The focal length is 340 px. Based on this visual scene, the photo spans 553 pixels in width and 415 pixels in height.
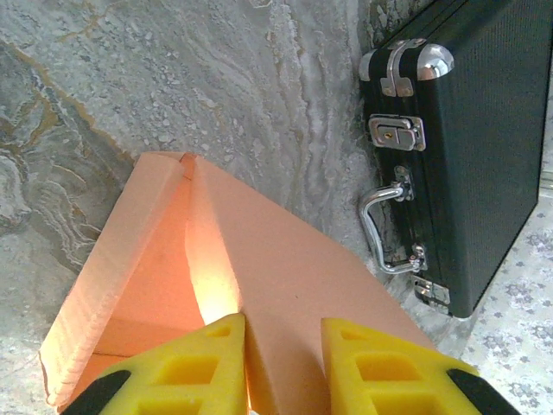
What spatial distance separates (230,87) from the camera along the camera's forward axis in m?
0.183

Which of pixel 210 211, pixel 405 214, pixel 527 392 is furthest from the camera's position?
pixel 527 392

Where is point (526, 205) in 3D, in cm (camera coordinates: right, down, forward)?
(28.8, -0.3, 39.3)

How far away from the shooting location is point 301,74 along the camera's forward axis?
212mm

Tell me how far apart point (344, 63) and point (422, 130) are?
0.231 ft

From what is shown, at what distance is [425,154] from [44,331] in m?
0.246

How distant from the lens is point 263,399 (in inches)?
2.94

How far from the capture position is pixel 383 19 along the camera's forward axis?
0.249 meters

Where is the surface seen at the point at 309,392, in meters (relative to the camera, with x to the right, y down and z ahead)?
(0.007, 0.043, 0.079)

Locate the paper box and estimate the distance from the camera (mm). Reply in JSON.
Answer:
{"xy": [294, 259], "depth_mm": 139}

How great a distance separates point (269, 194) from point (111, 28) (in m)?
0.122

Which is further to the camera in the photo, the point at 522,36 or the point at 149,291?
the point at 522,36

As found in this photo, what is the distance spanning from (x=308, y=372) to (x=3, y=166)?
134 millimetres

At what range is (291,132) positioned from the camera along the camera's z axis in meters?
0.219

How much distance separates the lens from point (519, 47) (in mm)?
255

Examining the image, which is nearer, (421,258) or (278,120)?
(278,120)

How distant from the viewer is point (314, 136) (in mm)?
233

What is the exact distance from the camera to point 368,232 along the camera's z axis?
0.967 ft
